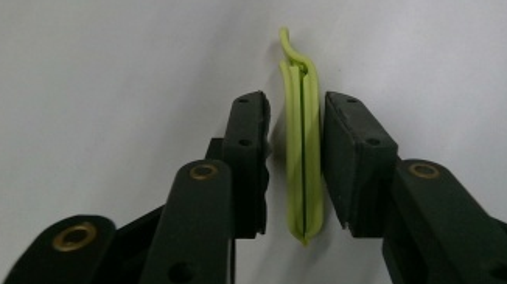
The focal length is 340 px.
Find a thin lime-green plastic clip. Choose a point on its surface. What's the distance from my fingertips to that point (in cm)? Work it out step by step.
Where the fingertips would meet: pixel (302, 127), depth ≈ 11.2 cm
Thin lime-green plastic clip: pixel (300, 151), depth ≈ 9.6 cm
Ahead = object depth − fingertip depth = 9.6 − 11.2 = -1.6 cm
Right of the fingertips ≈ -0.2 cm
Down from the fingertips ≈ 0.7 cm
Total distance = √(ahead² + right² + down²) = √((-1.6)² + (-0.2)² + 0.7²) = 1.8 cm
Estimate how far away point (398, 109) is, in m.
0.112
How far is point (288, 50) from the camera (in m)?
0.112
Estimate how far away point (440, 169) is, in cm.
6.8
